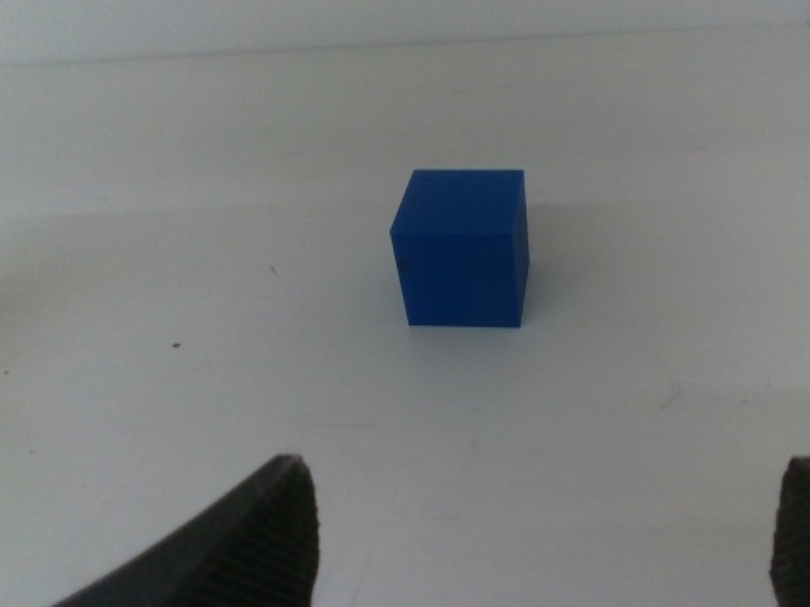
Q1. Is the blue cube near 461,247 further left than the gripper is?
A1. yes

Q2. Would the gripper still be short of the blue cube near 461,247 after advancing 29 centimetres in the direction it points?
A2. no

